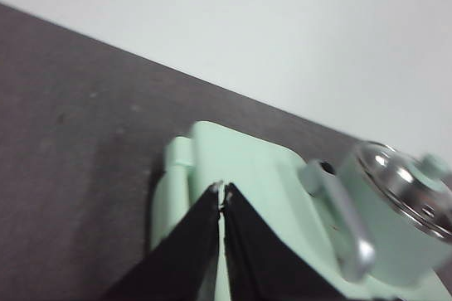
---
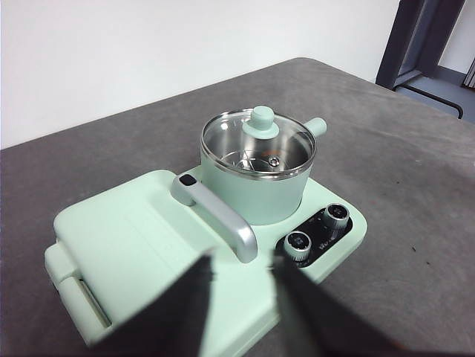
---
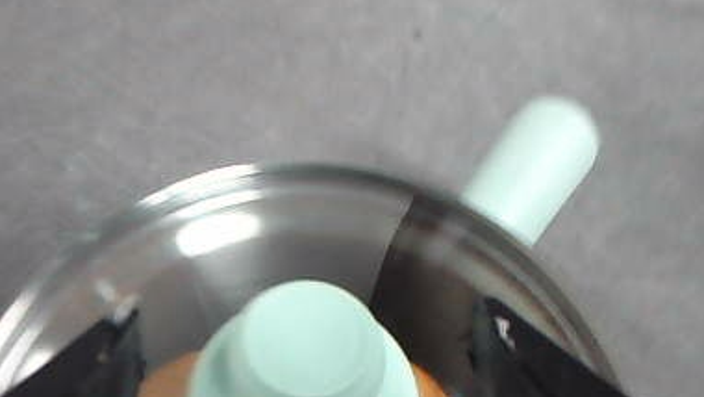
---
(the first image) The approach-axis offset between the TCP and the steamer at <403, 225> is 22cm.
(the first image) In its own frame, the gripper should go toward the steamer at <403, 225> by 18cm to the right and 18cm down.
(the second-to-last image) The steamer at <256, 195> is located 30cm from the end effector's fingertips.
